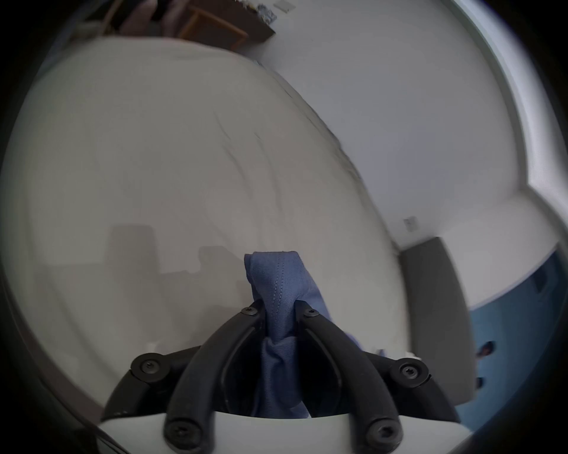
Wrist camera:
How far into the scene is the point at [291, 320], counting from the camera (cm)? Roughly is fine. 9 cm
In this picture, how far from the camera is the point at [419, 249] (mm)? 1290 mm
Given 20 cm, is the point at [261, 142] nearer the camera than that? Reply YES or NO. NO
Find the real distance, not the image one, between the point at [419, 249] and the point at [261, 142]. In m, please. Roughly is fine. 1.71 m
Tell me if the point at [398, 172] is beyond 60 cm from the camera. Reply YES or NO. YES
